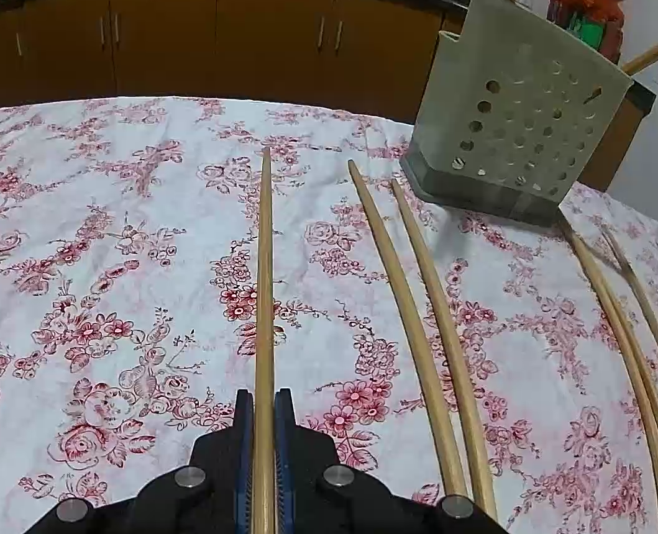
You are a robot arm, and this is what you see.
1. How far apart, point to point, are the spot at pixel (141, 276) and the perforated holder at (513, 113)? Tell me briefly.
Close to 22.3 centimeters.
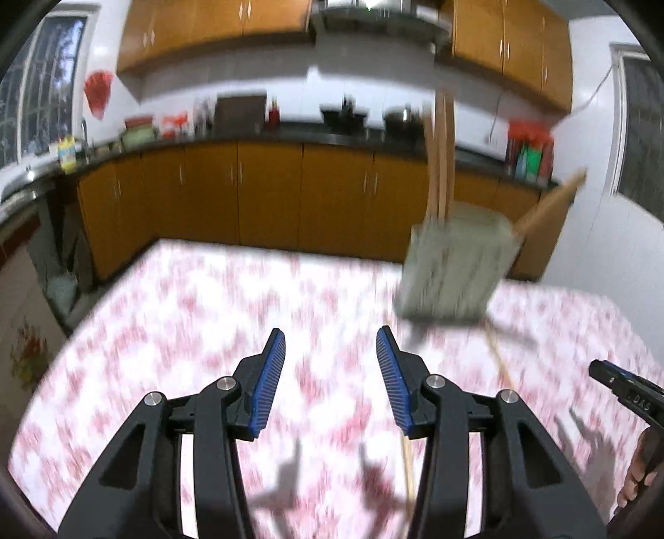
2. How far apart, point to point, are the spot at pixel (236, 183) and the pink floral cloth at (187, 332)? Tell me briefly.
Close to 126.9 centimeters.
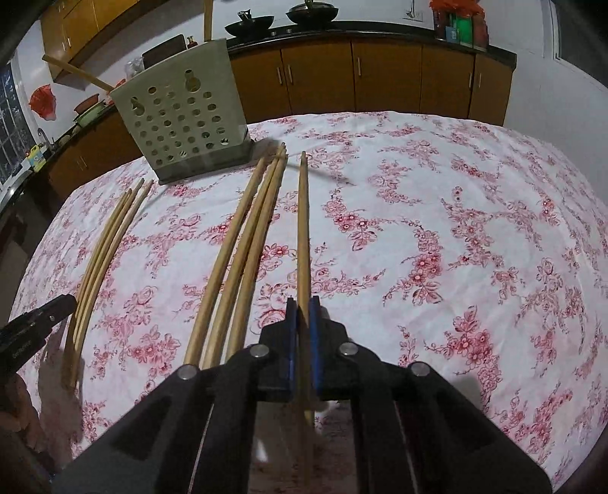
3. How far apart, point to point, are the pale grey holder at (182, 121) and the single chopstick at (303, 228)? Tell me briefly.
Close to 17.0 centimeters.
